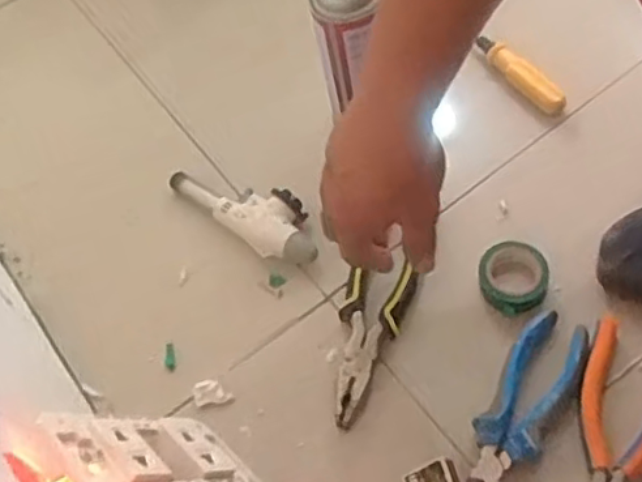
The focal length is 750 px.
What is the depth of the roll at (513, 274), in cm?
62.0
